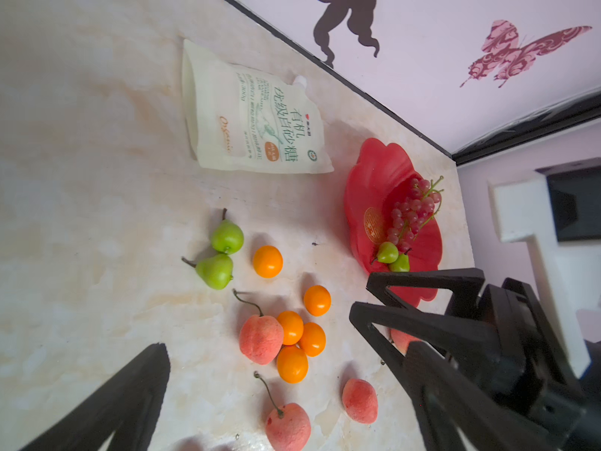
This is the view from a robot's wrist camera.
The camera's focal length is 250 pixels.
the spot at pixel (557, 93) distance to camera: 0.613m
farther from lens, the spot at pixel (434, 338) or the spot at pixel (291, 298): the spot at pixel (291, 298)
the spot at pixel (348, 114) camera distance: 0.455m
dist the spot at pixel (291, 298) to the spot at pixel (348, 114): 0.323m
